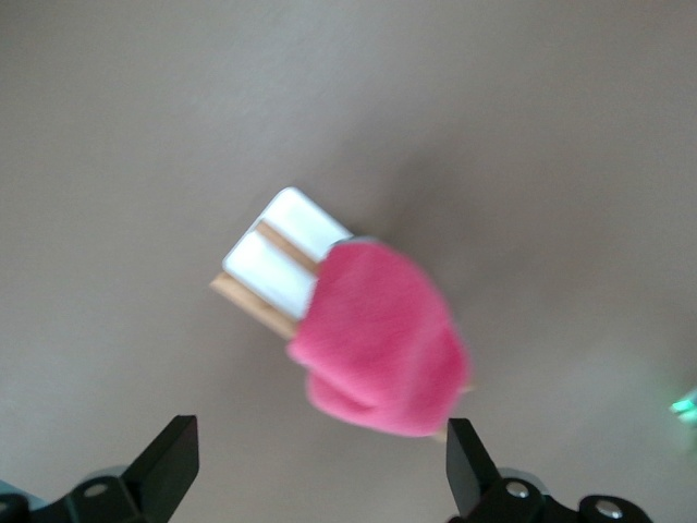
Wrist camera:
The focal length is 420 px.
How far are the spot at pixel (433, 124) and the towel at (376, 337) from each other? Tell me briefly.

Just about 8 in.

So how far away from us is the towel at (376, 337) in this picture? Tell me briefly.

Roughly 13 in.

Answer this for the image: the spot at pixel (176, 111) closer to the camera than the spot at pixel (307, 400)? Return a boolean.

true

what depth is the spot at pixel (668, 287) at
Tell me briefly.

I'd estimate 19 in.

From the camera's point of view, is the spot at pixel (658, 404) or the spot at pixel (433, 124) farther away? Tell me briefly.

The spot at pixel (658, 404), by depth.

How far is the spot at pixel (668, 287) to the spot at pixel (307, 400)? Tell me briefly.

Estimated: 17 in.

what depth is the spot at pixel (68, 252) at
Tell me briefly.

16 in from the camera.

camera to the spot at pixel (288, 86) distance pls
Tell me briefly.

Approximately 15 in.

